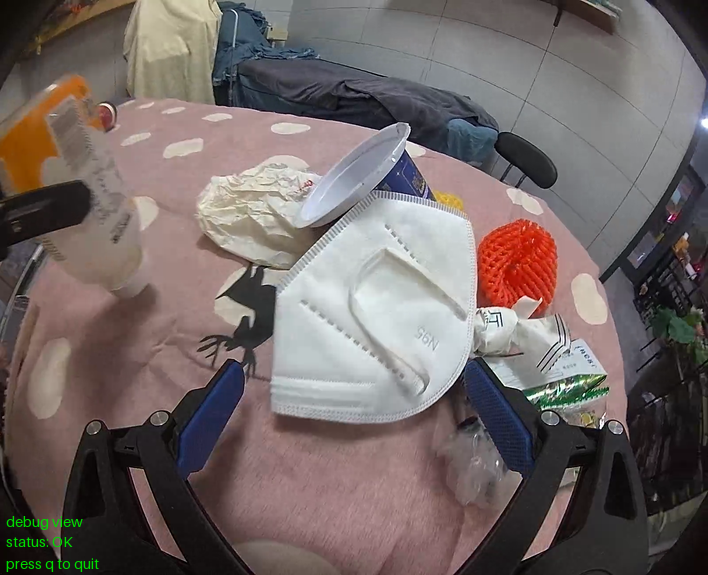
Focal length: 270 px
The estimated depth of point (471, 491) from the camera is 9.4 cm.
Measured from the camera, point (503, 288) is 20.8 cm away.
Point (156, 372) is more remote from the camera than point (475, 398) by 2.3 cm.
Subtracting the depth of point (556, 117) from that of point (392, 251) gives -62.1 cm.
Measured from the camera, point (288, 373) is 10.8 cm away.
